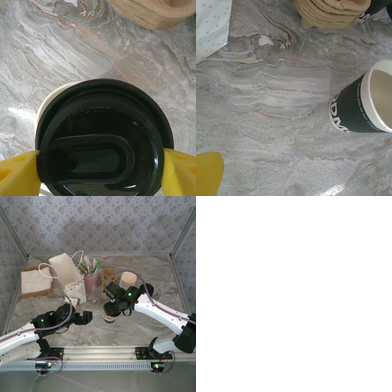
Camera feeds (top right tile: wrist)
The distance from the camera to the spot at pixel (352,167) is 27.9 centimetres.
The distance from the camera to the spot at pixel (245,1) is 29.1 centimetres.
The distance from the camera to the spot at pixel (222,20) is 20.4 centimetres.
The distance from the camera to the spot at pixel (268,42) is 28.6 centimetres.
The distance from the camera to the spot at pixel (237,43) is 27.0 centimetres.
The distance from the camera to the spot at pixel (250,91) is 25.9 centimetres.
